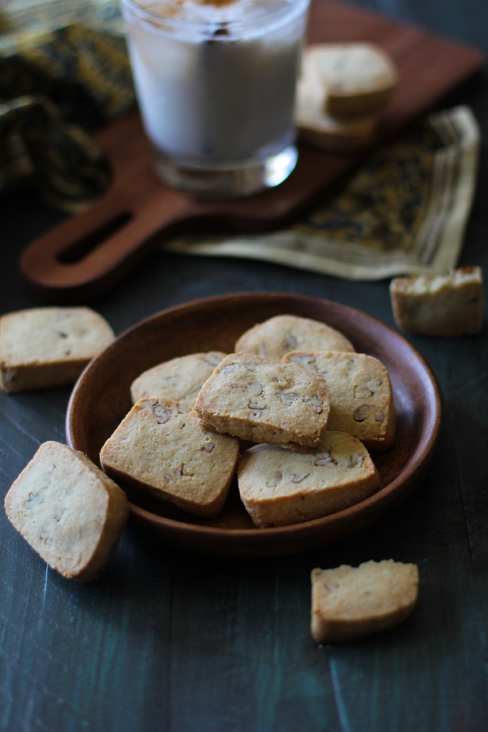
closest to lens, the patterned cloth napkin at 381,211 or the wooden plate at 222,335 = wooden plate
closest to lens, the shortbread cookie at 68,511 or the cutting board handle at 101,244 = shortbread cookie
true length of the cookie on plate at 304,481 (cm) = 5.5
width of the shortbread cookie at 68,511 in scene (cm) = 4.2
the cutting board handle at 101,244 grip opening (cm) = 4.1
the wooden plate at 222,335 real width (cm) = 16.3
